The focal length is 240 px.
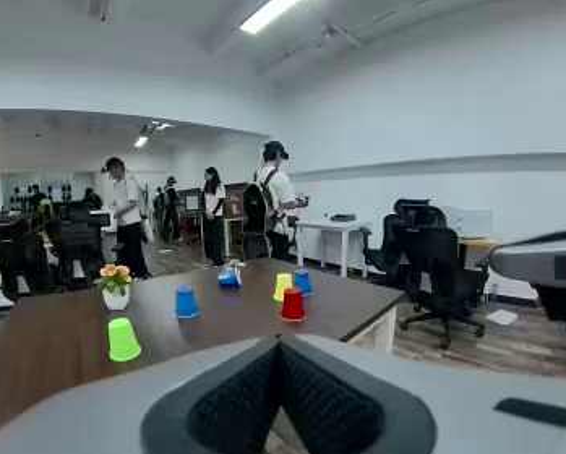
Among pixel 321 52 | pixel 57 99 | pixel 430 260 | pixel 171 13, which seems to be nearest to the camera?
pixel 430 260

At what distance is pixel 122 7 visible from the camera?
1.87m

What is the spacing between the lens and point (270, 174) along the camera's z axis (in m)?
2.03

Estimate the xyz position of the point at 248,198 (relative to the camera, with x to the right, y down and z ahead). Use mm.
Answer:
(-282, -234, 1999)

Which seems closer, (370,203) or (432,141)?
(432,141)

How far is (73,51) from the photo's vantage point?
5.953ft

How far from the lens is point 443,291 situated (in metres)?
1.56

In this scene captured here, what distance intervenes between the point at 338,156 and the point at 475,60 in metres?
1.93

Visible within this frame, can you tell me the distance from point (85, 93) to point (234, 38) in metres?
1.93

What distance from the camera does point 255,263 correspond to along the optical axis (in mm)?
1271

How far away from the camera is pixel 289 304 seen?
0.67 meters

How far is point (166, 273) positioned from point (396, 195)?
3277 millimetres

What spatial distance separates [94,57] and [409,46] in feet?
11.90

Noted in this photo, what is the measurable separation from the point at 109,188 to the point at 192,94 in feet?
11.06

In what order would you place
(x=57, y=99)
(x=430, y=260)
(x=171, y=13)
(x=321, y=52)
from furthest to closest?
(x=321, y=52), (x=171, y=13), (x=57, y=99), (x=430, y=260)

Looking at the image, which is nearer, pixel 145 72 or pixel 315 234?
pixel 145 72

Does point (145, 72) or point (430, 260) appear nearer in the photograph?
point (430, 260)

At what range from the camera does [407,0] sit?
176.0 centimetres

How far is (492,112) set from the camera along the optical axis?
178.3 centimetres

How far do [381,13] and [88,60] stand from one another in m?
3.33

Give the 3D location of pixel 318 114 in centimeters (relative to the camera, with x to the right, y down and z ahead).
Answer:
(51.0, -157.5, 319.9)

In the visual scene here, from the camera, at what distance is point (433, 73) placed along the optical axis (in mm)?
2086

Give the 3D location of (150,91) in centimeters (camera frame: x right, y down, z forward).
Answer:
(-162.6, -164.9, 249.5)
